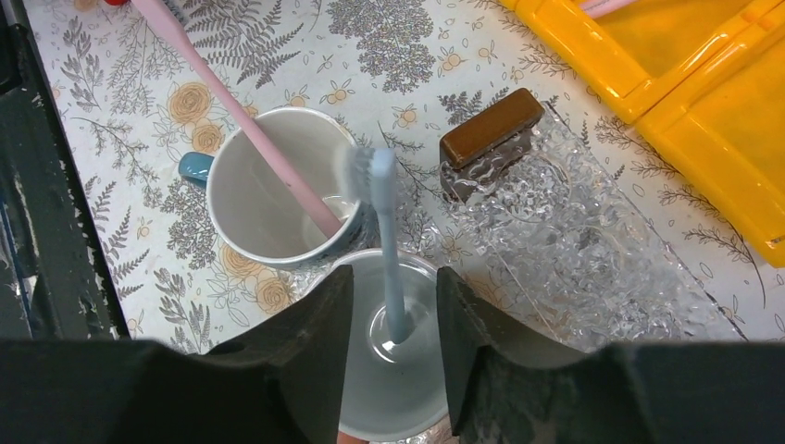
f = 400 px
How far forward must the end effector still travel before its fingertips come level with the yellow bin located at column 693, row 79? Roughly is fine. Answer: 14 cm.
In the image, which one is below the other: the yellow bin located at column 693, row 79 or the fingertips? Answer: The fingertips.
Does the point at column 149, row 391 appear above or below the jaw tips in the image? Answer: Below.
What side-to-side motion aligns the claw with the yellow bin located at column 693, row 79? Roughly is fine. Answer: 18 cm to the right.
